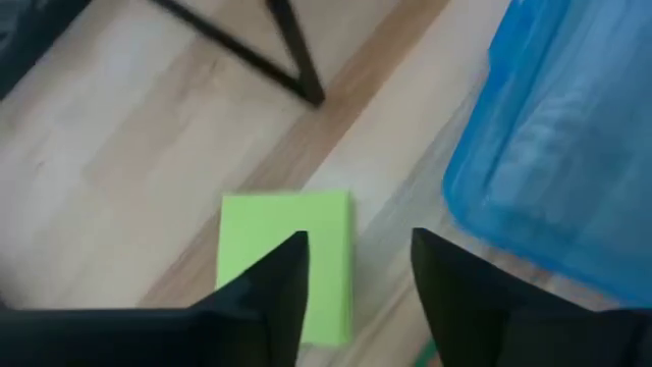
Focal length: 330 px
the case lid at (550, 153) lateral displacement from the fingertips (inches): right by 4.4
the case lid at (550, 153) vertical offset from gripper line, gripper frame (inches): up by 0.4
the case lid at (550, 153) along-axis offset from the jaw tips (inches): 3.1
